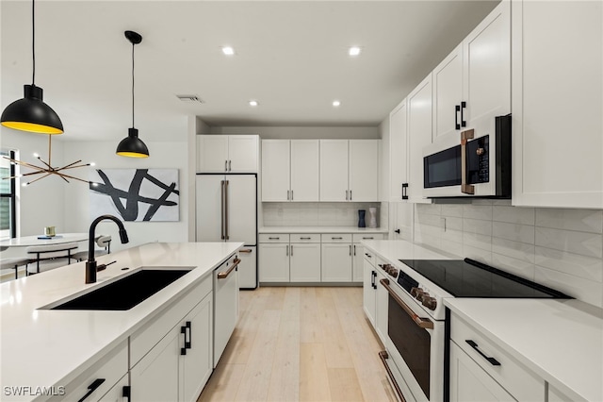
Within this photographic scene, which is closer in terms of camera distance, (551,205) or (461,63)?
(551,205)

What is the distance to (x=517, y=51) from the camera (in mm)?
1248

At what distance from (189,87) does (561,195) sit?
3.36 meters

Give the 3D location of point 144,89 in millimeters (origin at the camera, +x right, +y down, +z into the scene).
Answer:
(-1824, -1298, 3211)

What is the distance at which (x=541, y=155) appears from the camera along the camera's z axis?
3.71 ft

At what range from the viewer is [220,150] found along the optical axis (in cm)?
428

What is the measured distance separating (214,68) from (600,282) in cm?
308

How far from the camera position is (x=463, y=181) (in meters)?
1.54

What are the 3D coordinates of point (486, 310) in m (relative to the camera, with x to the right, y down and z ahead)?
(0.80, 0.47, 1.19)

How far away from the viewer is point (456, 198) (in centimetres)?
181

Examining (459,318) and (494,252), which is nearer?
(459,318)

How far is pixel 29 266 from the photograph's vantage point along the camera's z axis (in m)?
3.85

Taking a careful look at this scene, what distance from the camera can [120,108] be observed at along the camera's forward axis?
3.93 m

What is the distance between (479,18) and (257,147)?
3.08 metres

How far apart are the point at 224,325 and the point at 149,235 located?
465 centimetres

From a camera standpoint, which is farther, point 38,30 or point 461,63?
point 38,30

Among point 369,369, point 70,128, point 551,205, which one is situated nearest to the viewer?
point 551,205

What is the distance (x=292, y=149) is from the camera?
178 inches

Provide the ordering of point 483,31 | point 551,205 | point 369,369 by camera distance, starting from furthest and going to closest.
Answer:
point 369,369
point 483,31
point 551,205

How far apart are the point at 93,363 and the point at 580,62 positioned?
74.6 inches

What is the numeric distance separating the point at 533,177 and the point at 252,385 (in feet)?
7.15

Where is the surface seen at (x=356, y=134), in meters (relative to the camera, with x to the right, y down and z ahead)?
(0.97, -1.17, 4.85)

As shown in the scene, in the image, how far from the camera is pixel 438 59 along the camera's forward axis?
249cm
